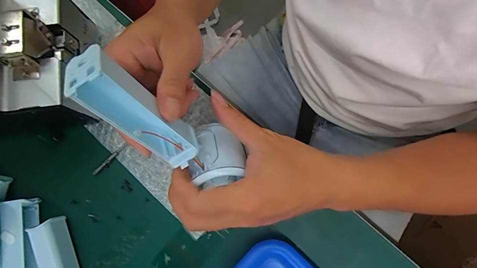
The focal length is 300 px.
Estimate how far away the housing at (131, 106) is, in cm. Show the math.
Edge pixels: (69, 60), (187, 165)
Physical size ≈ 10.8 cm
Apparent size = √((187 - 69)² + (165 - 60)²) = 158 px
Distance = focal length × physical size / apparent size = 300 × 10.8 / 158 = 20.5 cm
